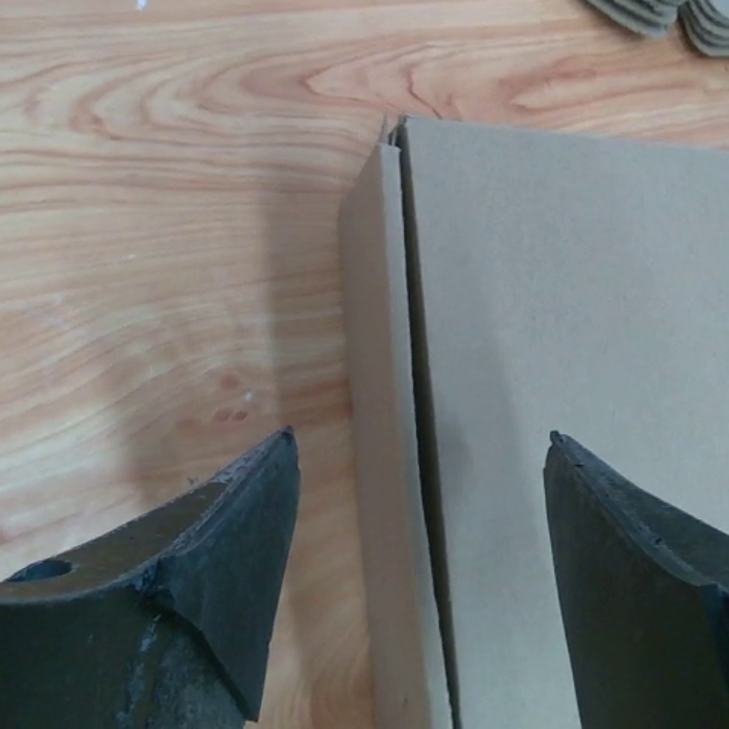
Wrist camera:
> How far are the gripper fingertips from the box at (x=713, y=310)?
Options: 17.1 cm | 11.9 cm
11.9 cm
